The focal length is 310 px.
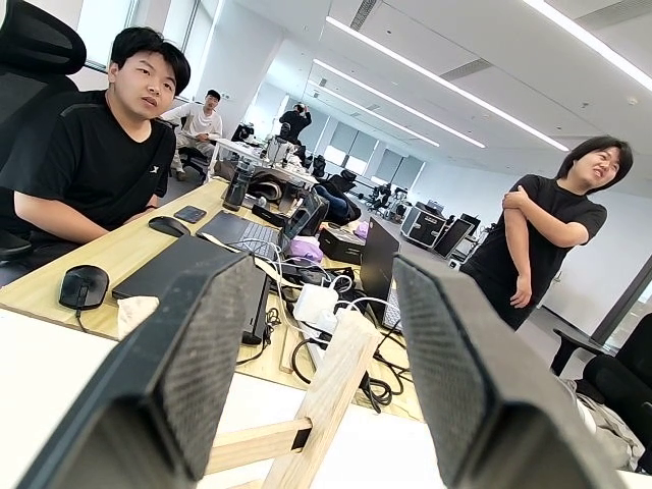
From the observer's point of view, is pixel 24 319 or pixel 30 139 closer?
pixel 24 319

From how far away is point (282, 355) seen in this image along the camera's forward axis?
0.569 metres

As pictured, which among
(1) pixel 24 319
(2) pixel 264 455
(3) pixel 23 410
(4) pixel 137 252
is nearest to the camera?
(2) pixel 264 455

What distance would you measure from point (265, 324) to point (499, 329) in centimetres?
59.7

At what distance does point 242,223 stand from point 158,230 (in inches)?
14.56

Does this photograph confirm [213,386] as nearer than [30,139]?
Yes

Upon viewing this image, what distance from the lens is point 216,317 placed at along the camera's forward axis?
7.3cm

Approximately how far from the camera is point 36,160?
0.775m

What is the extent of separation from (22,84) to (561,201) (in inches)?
77.13

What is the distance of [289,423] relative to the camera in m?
0.221

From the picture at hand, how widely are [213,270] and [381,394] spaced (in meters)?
0.573

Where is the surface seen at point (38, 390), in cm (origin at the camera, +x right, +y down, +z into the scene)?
(-30.6, 14.9, 32.8)

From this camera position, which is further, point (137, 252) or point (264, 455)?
point (137, 252)

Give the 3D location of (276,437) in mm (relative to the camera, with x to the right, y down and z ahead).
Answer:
(-31, 123, 205)

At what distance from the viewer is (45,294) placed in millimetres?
462

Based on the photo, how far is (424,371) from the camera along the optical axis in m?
0.077

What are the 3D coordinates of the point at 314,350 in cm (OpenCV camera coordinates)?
(-1.9, 19.0, 59.5)

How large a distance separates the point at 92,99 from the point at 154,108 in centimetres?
16.1

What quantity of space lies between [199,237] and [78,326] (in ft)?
1.615

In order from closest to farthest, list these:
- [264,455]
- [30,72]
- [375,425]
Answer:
[264,455]
[375,425]
[30,72]

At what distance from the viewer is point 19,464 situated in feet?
0.864

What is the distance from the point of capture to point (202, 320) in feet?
0.214

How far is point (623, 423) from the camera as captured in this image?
4.263 ft
